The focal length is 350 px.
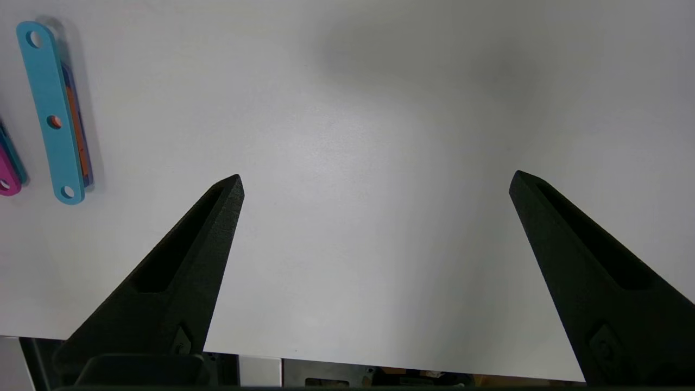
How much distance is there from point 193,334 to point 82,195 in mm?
227

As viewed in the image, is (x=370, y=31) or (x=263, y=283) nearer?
(x=370, y=31)

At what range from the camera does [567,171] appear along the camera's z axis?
244 mm

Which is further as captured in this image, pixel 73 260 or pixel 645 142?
pixel 73 260

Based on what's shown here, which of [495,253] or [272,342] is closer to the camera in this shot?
[495,253]

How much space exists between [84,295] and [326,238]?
0.218 m

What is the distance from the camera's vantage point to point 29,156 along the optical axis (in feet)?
0.829

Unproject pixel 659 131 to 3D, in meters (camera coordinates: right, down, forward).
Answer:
(0.204, -0.045, 0.231)

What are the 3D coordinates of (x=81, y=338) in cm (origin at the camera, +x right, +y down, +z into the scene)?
(-5.2, 2.6, 6.7)

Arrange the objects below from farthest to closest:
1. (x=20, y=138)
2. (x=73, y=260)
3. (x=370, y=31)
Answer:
(x=73, y=260) > (x=20, y=138) > (x=370, y=31)

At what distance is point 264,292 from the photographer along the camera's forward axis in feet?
0.962

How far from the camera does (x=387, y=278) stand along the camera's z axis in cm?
28.3

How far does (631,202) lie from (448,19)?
184 mm

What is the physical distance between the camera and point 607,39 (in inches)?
8.34

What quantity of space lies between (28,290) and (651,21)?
0.499m

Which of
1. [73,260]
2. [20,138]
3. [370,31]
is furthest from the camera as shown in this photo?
[73,260]

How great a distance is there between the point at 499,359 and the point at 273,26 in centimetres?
32.3

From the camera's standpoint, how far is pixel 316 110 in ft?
0.766

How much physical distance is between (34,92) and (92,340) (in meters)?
0.235

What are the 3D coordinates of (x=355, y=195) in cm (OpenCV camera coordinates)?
(0.4, -0.3, 25.6)

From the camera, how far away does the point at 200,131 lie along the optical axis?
9.51 inches

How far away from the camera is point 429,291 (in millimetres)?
287

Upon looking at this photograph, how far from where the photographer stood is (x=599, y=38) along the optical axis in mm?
212
